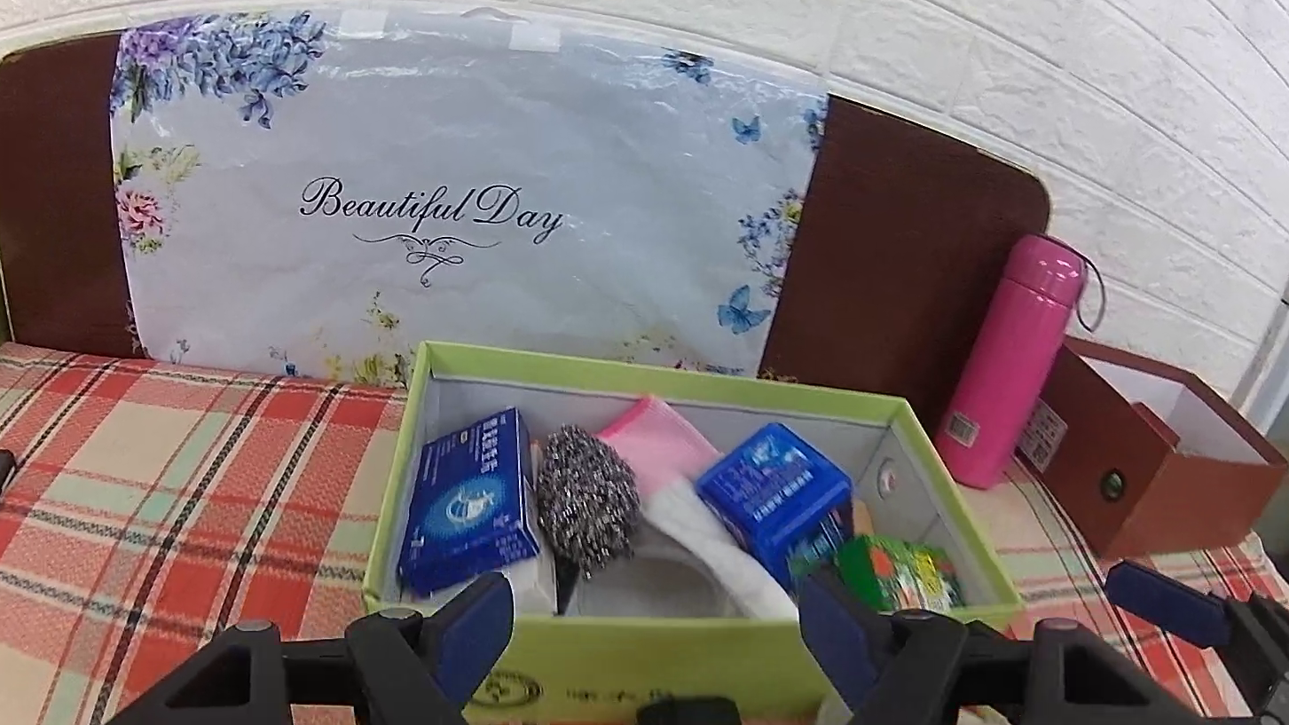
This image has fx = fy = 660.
Query: Judging by the image, how wide do you think the blue mint box at [780, 496] is, in cm? Digits only.
Result: 6.8
Query: Seen from the camera, which is farther off, the green box at [563, 668] or the blue mint box at [780, 496]?
Result: blue mint box
